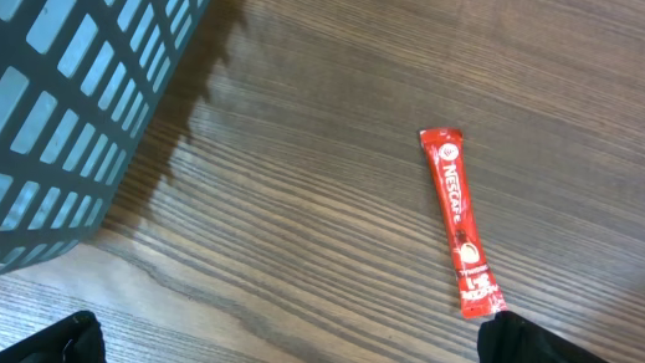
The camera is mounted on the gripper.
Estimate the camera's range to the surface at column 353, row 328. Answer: Approx. 31.4 cm.
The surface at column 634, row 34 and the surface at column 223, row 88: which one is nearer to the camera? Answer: The surface at column 223, row 88.
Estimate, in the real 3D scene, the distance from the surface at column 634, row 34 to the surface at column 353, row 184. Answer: Approx. 29.9 cm.
